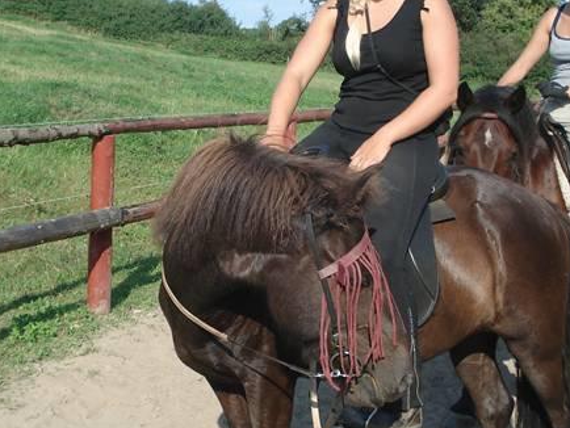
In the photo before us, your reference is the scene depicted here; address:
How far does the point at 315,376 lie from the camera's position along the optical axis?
261 centimetres

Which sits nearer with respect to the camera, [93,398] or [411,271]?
[411,271]

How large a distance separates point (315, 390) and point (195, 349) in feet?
1.57

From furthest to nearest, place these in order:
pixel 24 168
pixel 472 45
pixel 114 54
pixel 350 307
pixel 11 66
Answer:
pixel 472 45
pixel 114 54
pixel 11 66
pixel 24 168
pixel 350 307

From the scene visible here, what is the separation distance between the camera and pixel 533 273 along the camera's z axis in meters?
3.68

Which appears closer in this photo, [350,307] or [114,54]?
[350,307]

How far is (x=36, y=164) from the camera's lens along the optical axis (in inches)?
373

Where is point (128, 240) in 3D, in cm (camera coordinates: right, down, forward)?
(-159, 27, 852)

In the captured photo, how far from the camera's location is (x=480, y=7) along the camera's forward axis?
7739cm

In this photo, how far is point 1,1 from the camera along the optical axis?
155ft

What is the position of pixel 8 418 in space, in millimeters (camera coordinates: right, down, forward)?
(-1487, 1100, 4491)

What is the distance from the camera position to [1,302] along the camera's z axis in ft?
20.2

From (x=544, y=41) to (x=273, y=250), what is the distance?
3632mm

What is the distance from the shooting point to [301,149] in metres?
3.10

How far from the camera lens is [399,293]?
2984 mm

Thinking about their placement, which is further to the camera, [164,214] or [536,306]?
[536,306]

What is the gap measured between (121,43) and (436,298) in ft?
128

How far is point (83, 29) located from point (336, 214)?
46722 millimetres

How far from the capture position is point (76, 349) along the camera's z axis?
558 centimetres

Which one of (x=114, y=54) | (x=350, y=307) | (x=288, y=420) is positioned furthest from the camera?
(x=114, y=54)

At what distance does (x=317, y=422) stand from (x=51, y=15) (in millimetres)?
47506

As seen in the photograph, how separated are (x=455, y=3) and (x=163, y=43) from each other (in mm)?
35022

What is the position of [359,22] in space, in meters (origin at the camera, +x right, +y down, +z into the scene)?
(0.28, -0.71, 3.17)
